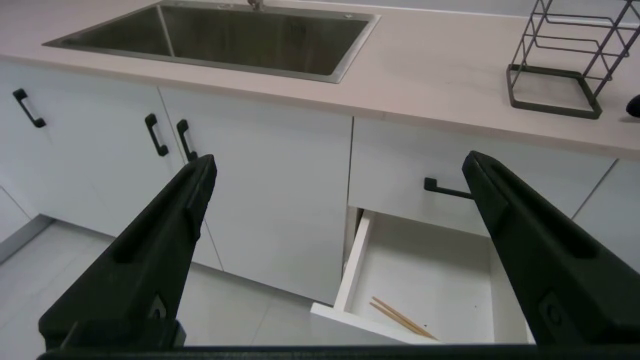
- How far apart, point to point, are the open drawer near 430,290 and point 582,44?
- 65.0 centimeters
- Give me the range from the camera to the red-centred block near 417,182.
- I don't see any red-centred block in this image.
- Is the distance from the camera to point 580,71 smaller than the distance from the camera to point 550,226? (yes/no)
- no
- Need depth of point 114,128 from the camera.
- 71.3 centimeters
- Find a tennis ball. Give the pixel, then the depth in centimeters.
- I don't see any tennis ball in this image.
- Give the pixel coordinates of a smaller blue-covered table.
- I can't tell, because I don't see any smaller blue-covered table.
